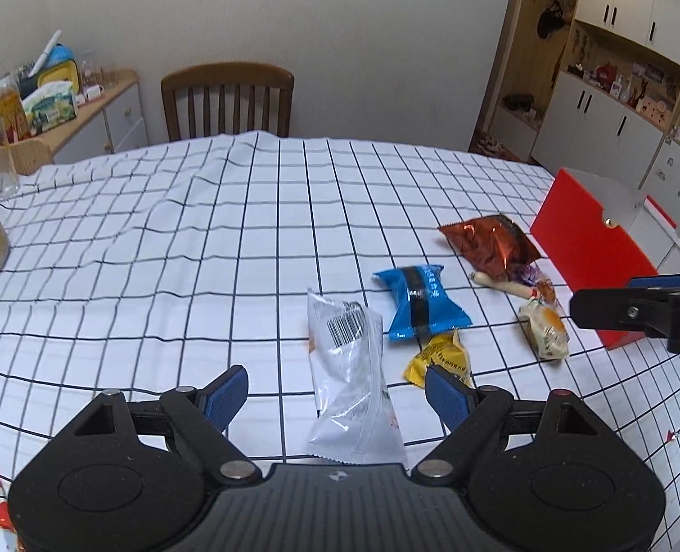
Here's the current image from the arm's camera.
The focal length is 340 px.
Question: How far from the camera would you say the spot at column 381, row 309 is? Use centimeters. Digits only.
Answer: 29.0

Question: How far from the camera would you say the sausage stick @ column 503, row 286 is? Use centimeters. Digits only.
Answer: 32.0

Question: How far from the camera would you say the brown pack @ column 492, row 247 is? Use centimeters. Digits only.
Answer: 30.8

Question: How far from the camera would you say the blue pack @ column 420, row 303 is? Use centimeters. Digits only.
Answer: 25.5

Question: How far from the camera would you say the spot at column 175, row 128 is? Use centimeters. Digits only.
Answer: 97.4

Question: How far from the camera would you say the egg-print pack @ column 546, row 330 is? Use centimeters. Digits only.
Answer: 25.5

